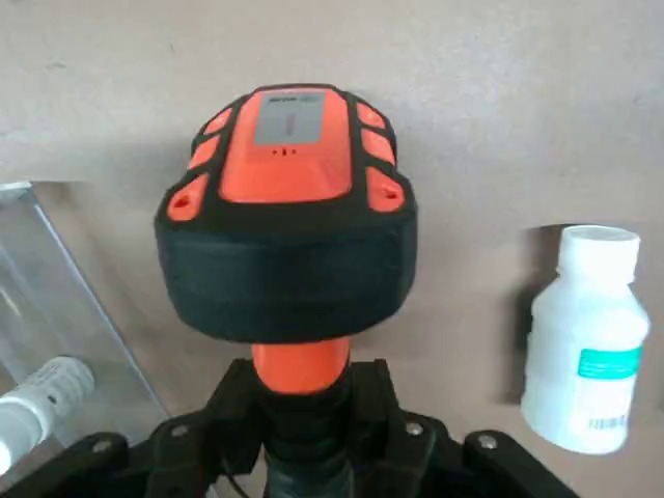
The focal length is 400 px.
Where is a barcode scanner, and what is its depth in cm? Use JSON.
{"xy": [302, 208], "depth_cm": 8.0}
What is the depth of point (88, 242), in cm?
20.8
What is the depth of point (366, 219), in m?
0.078
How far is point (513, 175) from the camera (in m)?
0.187
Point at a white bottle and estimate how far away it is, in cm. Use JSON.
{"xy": [586, 343], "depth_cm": 16.9}
